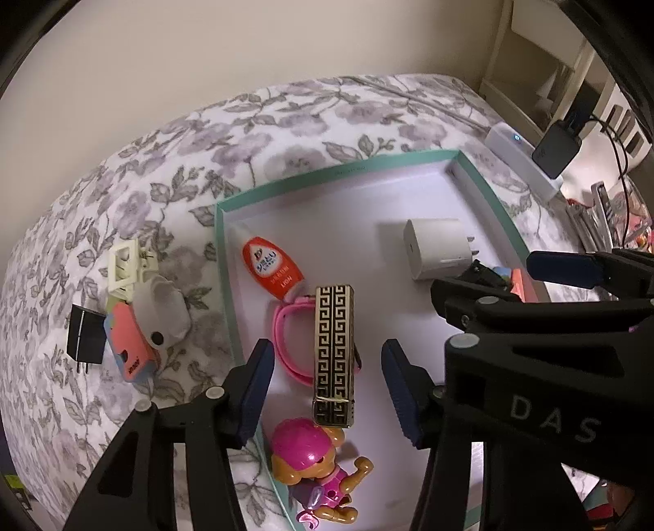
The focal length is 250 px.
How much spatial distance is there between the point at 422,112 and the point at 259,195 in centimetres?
25.1

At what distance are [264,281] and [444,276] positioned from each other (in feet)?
0.42

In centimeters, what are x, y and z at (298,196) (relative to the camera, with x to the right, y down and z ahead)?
(-2.3, -7.0, 20.1)

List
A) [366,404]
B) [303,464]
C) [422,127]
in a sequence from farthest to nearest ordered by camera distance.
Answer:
1. [422,127]
2. [366,404]
3. [303,464]

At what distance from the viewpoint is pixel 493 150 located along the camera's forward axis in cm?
23.4

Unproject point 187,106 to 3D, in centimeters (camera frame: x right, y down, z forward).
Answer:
(-22.7, -28.5, 28.9)

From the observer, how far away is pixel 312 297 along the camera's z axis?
163mm

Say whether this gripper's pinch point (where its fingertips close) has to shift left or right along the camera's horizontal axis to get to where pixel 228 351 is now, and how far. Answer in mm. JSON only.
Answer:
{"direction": "left", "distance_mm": 71}

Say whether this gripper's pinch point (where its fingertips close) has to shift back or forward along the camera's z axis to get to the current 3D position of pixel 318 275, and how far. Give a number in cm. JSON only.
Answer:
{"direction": "forward", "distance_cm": 5.3}

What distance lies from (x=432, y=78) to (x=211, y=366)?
20.56 inches

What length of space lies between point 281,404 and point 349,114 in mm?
307

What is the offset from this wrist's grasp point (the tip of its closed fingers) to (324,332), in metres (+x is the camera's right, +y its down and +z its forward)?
(0.000, -0.007, 0.003)

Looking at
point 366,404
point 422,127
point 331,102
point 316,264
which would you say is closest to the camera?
point 366,404

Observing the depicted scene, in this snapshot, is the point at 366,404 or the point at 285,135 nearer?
the point at 366,404

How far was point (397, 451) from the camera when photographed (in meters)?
0.14

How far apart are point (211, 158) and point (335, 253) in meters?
0.19

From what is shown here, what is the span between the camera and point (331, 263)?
186 millimetres

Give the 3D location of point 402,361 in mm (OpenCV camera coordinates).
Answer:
(30, 32, 93)

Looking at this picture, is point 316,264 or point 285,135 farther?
point 285,135

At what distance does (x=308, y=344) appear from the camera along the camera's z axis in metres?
0.17

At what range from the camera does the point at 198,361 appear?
0.17 meters

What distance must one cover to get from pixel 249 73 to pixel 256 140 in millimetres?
170

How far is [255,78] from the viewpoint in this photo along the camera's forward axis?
0.29 metres

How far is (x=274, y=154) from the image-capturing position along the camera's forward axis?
23.6 cm

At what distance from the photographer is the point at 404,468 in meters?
0.13

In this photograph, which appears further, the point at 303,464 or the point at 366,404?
the point at 366,404

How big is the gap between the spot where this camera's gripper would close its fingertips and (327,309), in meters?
0.02
